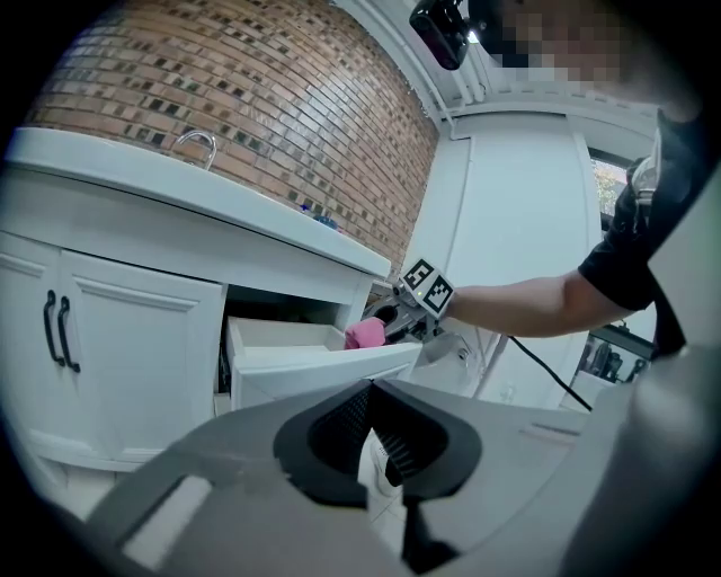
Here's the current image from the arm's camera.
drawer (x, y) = <317, 355>
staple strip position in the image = Not found
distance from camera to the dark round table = Not in the image
